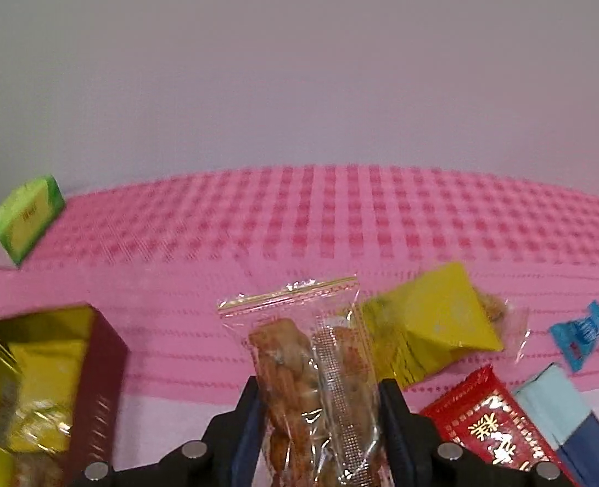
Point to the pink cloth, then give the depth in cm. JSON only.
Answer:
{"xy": [306, 224], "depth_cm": 33.1}

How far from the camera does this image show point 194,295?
27.3 cm

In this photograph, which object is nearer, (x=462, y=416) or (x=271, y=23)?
(x=462, y=416)

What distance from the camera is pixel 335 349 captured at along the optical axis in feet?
0.34

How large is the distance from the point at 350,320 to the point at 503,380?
15.9cm

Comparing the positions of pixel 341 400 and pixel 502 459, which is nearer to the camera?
pixel 341 400

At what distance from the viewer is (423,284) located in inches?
8.44

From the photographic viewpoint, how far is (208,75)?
1.161 feet

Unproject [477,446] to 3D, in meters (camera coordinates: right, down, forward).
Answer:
(0.099, 0.109, 0.143)

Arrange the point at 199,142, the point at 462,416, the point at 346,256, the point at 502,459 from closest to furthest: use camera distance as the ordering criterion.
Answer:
the point at 502,459, the point at 462,416, the point at 346,256, the point at 199,142

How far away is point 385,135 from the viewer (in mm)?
385

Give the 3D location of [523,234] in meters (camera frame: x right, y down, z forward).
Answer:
(0.234, -0.018, 0.300)

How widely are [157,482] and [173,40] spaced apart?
0.41 meters

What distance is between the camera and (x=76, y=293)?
29.1 cm

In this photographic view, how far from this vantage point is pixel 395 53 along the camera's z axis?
32.0 cm

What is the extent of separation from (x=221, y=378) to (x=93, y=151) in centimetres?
40.6

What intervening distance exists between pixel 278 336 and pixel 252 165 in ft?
1.17

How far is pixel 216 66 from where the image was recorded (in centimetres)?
34.7
